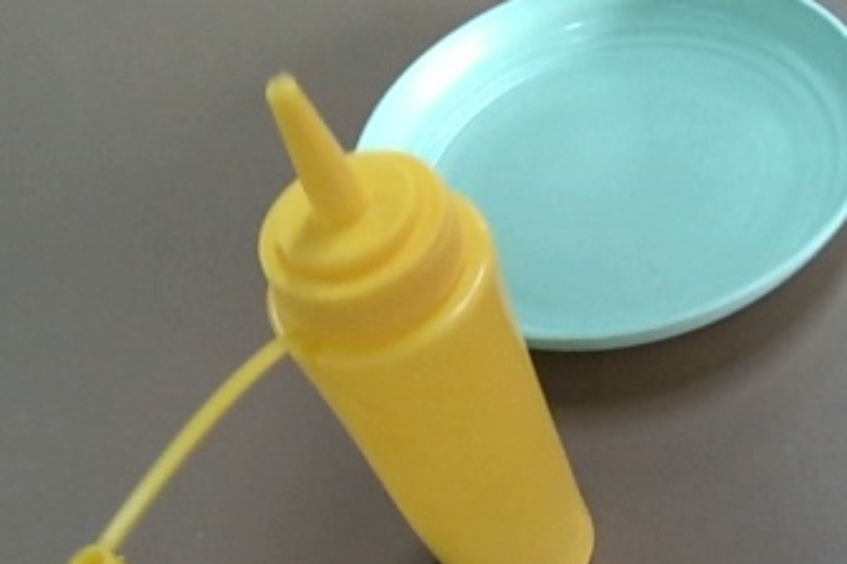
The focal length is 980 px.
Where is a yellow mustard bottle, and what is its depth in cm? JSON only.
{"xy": [388, 299], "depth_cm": 17.7}
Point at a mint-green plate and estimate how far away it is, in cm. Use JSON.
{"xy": [663, 135], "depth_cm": 38.5}
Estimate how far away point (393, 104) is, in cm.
40.2
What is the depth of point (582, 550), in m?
0.286
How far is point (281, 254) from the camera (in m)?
0.182
